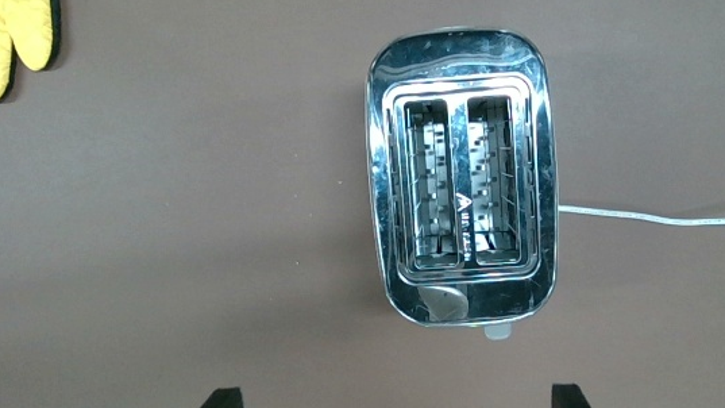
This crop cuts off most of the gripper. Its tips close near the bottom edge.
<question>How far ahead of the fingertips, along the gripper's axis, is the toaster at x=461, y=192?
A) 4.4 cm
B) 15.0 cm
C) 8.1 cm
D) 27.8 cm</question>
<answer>D</answer>
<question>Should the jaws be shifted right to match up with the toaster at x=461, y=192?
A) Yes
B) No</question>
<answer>A</answer>
